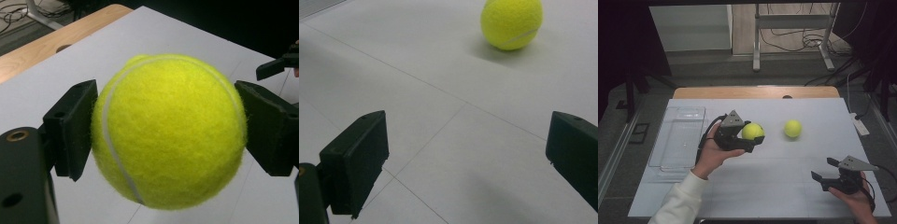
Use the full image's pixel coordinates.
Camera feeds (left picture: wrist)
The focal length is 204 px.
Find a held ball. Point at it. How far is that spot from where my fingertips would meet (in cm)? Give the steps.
Where the fingertips would meet: pixel (161, 103), depth ≈ 10.8 cm
Held ball: pixel (169, 130), depth ≈ 7.6 cm
Ahead = object depth - fingertip depth = 7.6 - 10.8 = -3.2 cm
Right of the fingertips ≈ 0.2 cm
Down from the fingertips ≈ 1.1 cm
Distance = √(ahead² + right² + down²) = √((-3.2)² + 0.2² + 1.1²) = 3.4 cm
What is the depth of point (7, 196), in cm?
5.0
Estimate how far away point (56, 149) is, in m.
0.079
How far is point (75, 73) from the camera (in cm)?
36.4
